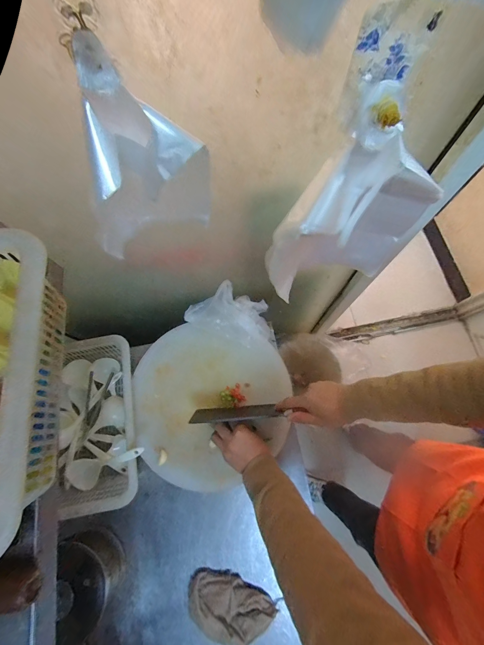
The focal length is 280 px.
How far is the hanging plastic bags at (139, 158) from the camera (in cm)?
29.6
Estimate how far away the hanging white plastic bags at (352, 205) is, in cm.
40.8
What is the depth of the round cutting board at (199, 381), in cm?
62.7
